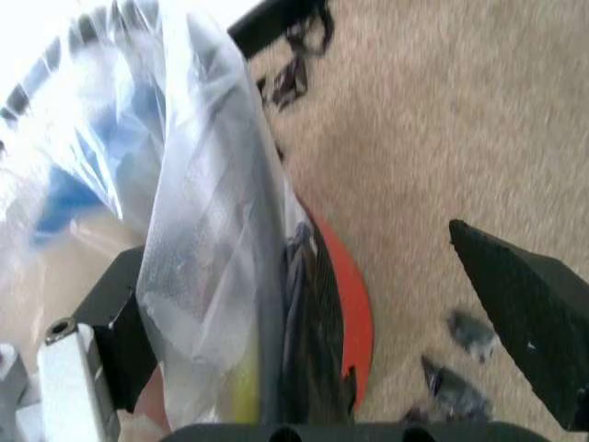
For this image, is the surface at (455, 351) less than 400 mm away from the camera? Yep
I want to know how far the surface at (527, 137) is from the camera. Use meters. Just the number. 0.283
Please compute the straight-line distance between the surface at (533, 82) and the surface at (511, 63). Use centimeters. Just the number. 2.5
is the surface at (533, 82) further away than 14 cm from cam Yep
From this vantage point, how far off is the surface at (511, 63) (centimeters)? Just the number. 29.9
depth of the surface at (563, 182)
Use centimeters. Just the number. 26.5
